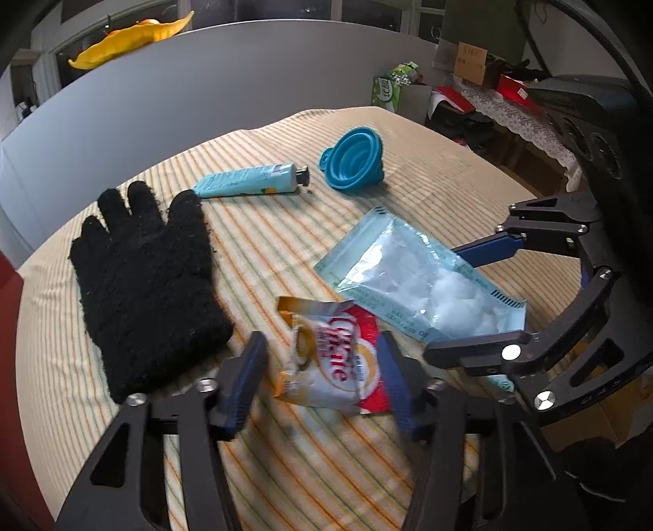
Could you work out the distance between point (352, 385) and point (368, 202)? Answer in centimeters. Just about 14.6 centimeters.
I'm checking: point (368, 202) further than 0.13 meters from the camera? Yes
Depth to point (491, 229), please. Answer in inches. About 7.7 inches from the camera.
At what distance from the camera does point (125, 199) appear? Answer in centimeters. Roughly 20.6 centimeters from the viewpoint.
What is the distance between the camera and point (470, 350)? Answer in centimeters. About 9.6 centimeters.
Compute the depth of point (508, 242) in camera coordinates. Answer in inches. I'd estimate 5.0 inches.
